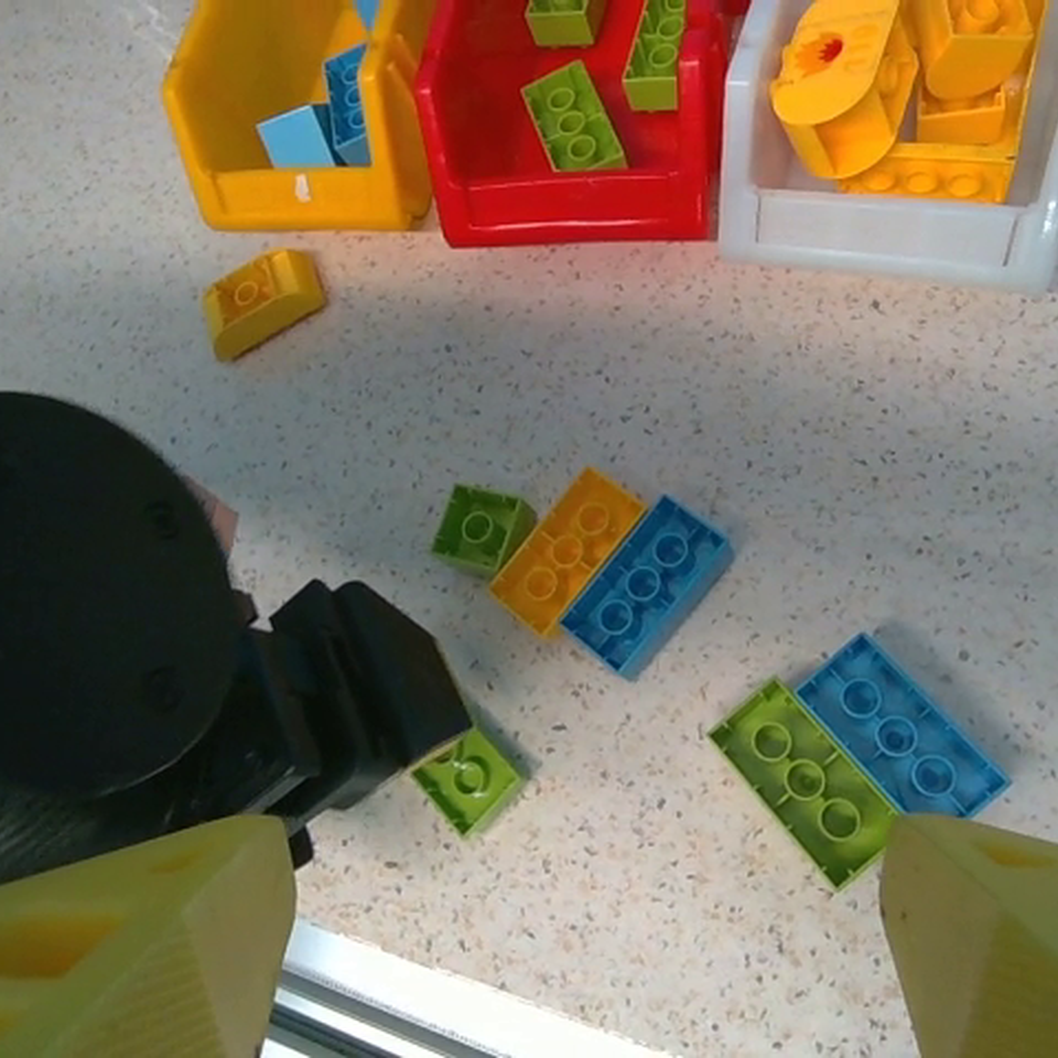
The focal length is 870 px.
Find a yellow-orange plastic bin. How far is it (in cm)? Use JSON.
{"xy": [247, 65], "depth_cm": 43.9}
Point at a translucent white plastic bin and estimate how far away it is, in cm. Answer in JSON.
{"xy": [781, 214], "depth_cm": 32.5}
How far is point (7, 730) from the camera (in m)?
0.10
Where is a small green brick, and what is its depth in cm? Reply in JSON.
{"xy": [472, 781], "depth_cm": 32.8}
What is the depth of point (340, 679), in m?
0.23
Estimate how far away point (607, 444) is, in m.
0.36
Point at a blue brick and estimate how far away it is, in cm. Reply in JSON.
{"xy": [673, 556], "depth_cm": 32.4}
